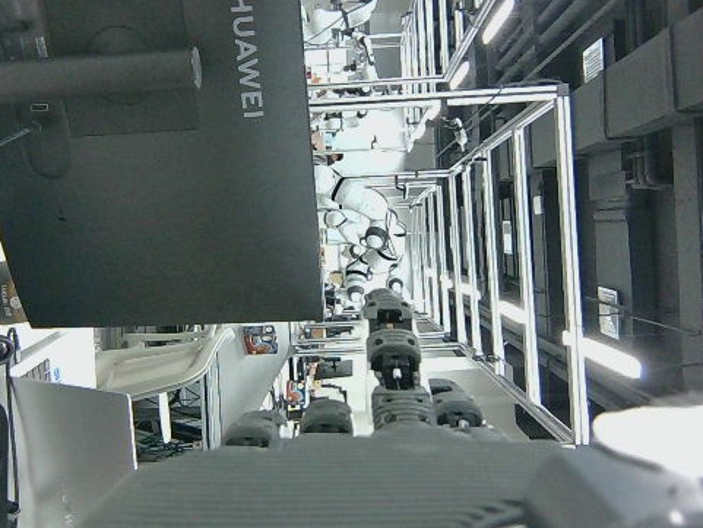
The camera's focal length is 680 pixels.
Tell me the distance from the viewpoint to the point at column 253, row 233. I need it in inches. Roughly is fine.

approximately 26 in

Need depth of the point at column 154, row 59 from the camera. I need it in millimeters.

approximately 538 mm

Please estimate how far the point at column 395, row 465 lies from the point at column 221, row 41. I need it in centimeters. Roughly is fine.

approximately 55 cm

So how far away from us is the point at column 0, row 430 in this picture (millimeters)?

approximately 694 mm

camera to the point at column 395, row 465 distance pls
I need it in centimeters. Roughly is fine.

approximately 10 cm

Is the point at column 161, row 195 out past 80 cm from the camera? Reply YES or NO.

NO

